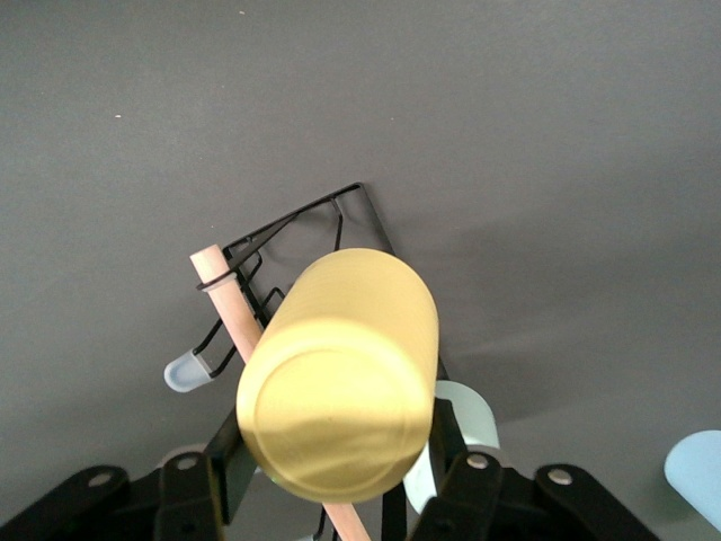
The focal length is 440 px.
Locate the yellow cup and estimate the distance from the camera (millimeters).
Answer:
(338, 383), 125 millimeters

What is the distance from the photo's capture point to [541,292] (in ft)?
1.243

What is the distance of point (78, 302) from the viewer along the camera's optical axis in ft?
1.301

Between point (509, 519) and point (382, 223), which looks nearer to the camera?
point (509, 519)

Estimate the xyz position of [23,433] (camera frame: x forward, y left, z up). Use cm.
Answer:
(43.7, 34.4, -16.3)

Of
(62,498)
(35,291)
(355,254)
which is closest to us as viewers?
(62,498)

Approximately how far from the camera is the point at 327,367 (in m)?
0.124

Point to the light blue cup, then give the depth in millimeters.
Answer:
(695,480), 388 millimeters

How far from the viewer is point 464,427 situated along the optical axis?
0.288 metres

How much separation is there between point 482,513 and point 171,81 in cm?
36.8

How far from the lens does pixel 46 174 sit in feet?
1.198

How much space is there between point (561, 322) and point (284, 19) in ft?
1.111

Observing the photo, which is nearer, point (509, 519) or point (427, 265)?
point (509, 519)

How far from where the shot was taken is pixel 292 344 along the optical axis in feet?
0.409

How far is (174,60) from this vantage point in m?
0.338

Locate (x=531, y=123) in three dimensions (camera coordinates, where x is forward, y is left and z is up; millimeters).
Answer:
(341, -132, 117)

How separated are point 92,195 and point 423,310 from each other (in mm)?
333

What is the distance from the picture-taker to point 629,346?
39.0 centimetres

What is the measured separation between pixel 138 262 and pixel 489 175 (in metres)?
0.311
